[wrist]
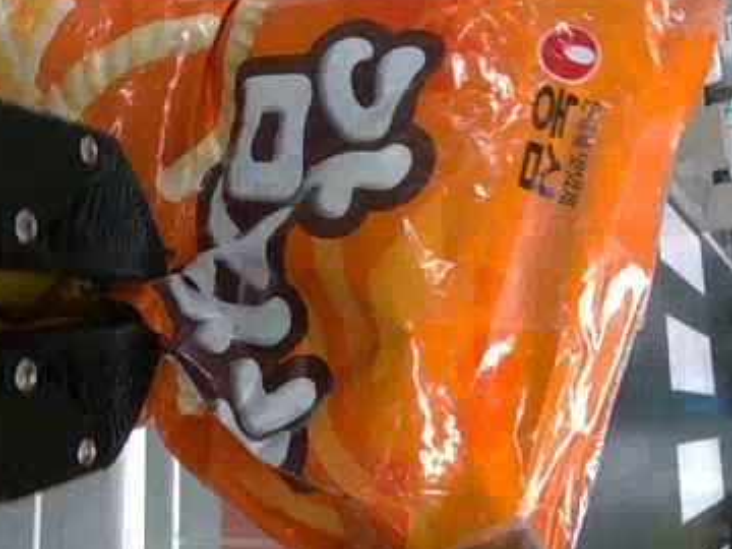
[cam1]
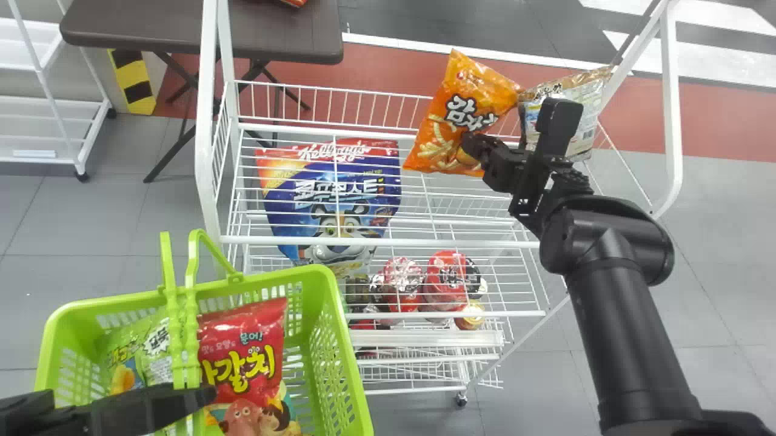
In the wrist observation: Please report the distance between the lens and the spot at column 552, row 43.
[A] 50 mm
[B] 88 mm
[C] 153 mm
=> [C]
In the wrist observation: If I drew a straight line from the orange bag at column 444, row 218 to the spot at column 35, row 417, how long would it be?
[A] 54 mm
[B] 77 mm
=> [B]
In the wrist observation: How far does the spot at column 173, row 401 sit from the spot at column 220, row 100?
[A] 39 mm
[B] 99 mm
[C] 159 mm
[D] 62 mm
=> [D]
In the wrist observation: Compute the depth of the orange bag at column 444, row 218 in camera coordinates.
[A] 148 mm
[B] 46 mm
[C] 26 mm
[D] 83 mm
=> [A]
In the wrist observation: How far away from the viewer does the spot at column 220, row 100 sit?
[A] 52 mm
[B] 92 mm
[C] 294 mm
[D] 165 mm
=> [D]
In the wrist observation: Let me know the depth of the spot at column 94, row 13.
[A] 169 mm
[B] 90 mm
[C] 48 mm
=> [A]
